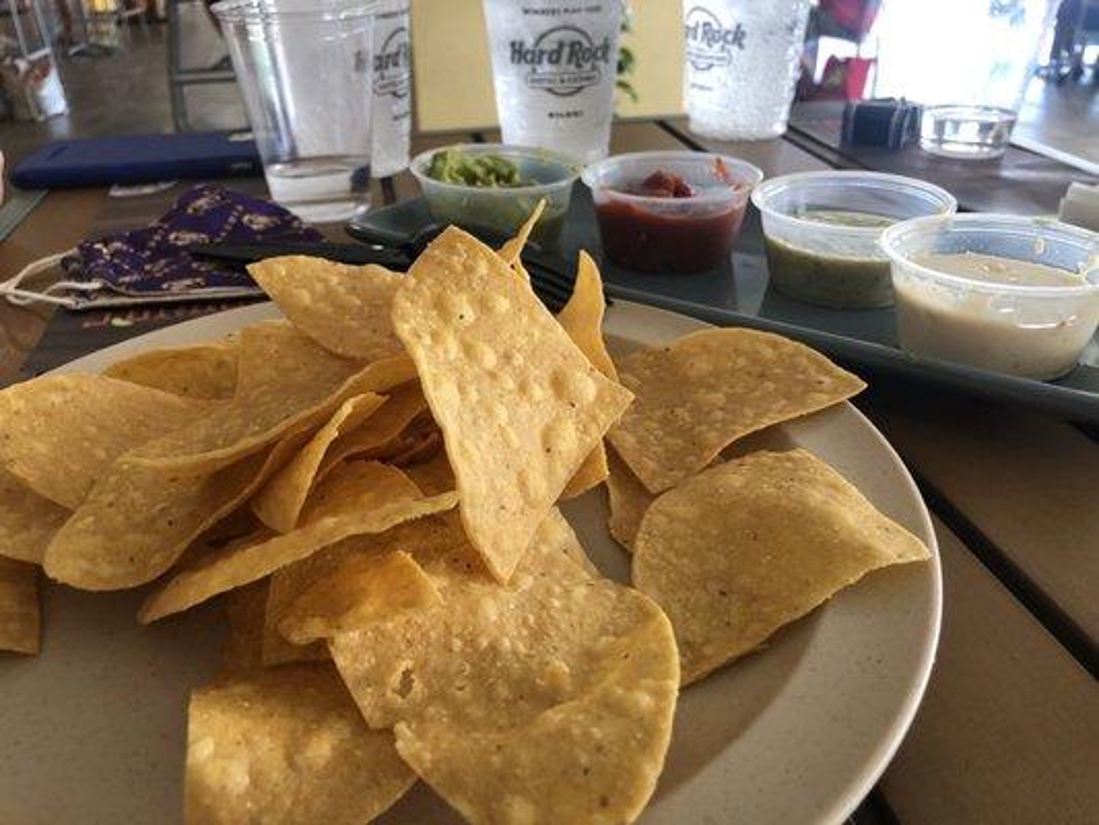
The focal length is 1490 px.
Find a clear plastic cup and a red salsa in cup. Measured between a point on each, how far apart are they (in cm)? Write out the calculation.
Clear plastic cup: at (838, 232), depth ≈ 49.7 cm
Red salsa in cup: at (673, 217), depth ≈ 51.4 cm
Gap across the image ≈ 5.4 cm
Depth gap = 51.4 - 49.7 = 1.7 cm
Straight-line distance = sqrt(gap across the image^2 + depth gap^2) = sqrt(5.4^2 + 1.7^2) = 5.7 cm
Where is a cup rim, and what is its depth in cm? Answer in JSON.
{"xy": [848, 180], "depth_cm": 55.4}
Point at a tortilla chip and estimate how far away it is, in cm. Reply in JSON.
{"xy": [502, 392], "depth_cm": 37.8}
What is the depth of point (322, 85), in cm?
58.7
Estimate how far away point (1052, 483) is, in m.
0.410
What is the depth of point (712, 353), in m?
0.435
